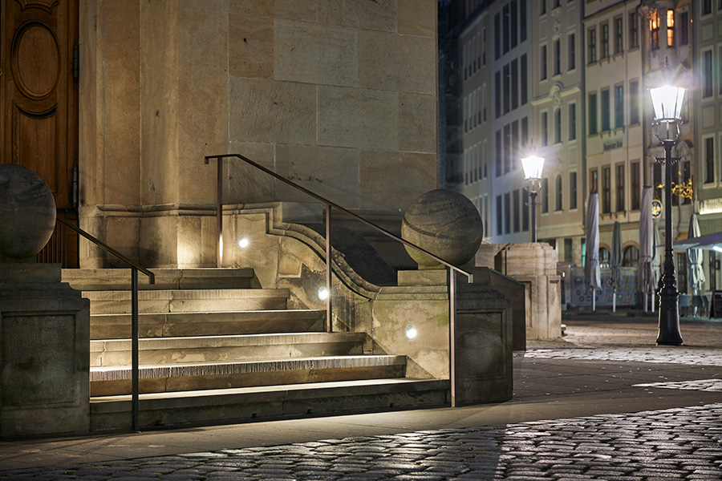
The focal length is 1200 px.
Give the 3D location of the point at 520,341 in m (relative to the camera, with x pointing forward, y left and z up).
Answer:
(18.36, -2.43, -1.54)

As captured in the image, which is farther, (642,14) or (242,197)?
(642,14)

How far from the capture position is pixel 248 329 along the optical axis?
1128cm

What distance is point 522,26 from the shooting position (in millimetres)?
70812

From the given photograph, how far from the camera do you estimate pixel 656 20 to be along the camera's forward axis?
54.1 meters

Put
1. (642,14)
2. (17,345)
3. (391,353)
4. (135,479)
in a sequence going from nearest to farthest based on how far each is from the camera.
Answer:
(135,479) < (17,345) < (391,353) < (642,14)

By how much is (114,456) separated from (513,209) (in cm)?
6725

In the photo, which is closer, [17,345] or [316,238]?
[17,345]

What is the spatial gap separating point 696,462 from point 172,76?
8.12 meters

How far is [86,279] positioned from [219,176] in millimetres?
2139

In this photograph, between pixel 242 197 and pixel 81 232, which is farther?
pixel 242 197

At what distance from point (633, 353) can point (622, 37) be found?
42.5 meters

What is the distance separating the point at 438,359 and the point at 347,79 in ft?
15.9

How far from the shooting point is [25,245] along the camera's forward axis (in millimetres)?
8930

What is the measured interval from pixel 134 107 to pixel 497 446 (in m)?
7.64

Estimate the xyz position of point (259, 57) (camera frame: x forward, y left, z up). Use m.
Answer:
(13.80, 1.16, 2.10)

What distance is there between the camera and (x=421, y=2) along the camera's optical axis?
595 inches

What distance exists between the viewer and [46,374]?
339 inches

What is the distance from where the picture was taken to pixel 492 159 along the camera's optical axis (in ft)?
256

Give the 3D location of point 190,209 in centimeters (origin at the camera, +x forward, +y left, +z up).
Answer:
(1341, 190, 34)

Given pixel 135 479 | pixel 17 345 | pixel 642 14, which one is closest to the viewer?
pixel 135 479

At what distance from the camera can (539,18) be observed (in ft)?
223

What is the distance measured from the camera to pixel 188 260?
1337 cm
